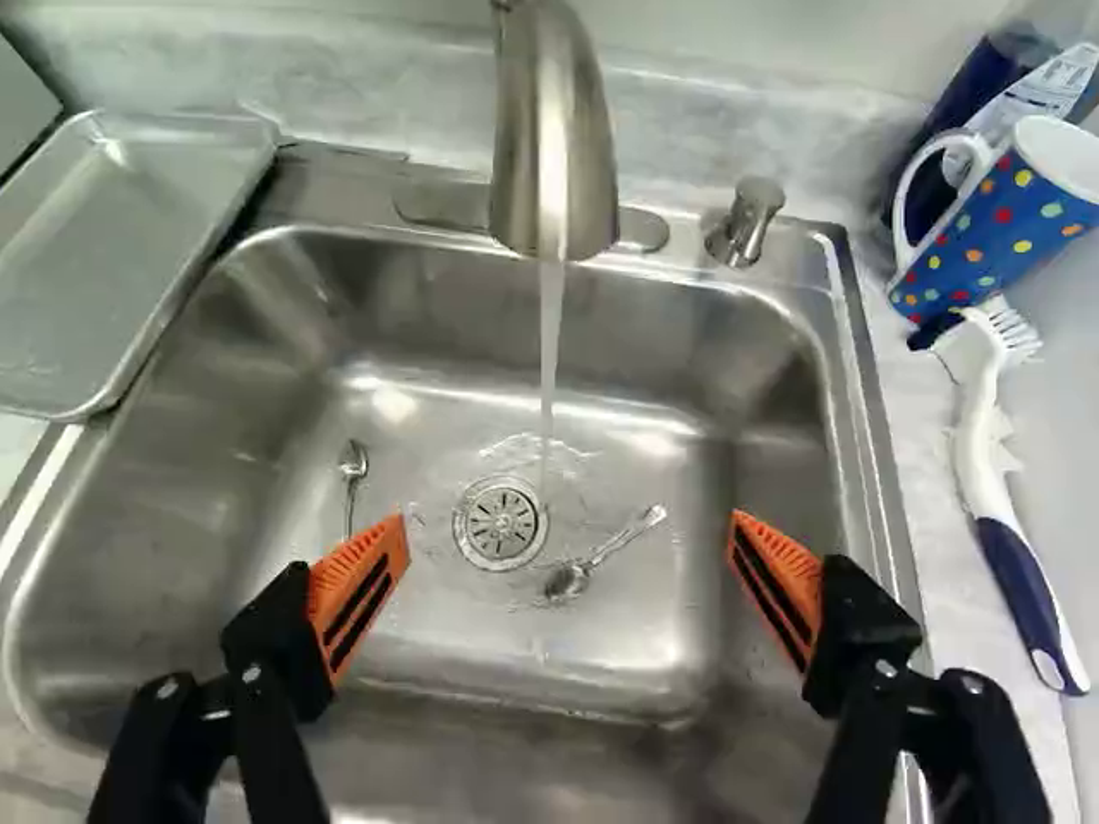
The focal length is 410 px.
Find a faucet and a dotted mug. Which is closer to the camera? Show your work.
Faucet: at (555, 184), depth ≈ 14.4 cm
Dotted mug: at (967, 261), depth ≈ 30.0 cm
Depths: 14.4 < 30.0
Closer to the camera: faucet
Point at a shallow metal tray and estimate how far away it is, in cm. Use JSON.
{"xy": [124, 201], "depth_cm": 36.2}
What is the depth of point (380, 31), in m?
0.343
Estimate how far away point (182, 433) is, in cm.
32.6
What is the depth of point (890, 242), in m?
0.394
